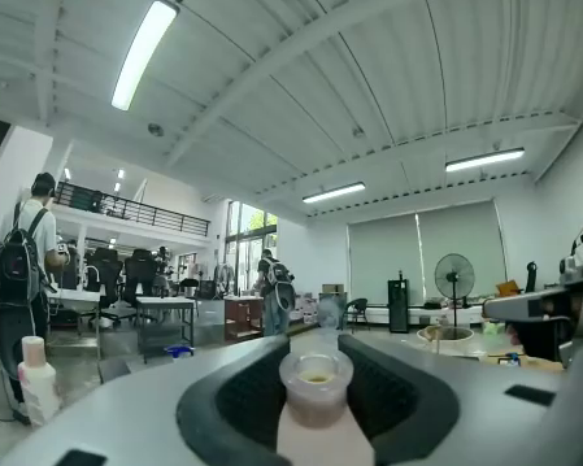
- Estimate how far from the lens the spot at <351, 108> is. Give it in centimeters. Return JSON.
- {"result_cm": 203.0}
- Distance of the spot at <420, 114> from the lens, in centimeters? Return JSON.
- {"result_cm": 193.0}
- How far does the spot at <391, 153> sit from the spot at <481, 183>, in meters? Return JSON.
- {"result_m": 2.700}
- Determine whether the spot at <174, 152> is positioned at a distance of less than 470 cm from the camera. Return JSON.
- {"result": true}
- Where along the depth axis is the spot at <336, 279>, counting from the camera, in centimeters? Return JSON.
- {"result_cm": 515.8}
